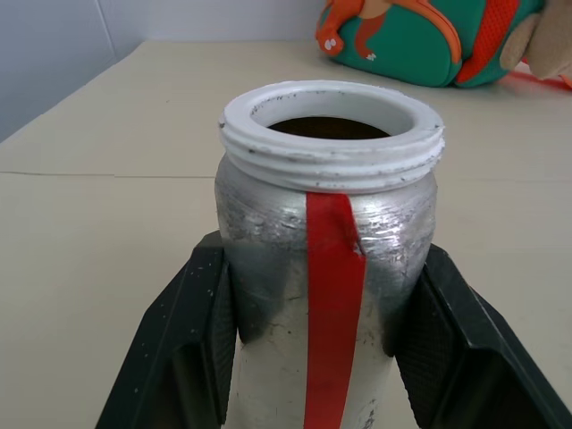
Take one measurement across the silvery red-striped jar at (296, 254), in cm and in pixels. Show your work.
Real span ≈ 3.8 cm
Endpoints: (225, 254), (425, 254)
Span in the image = 425 − 225 = 200 px
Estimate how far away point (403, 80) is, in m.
0.424
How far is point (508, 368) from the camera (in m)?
0.057
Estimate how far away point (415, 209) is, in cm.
6.1
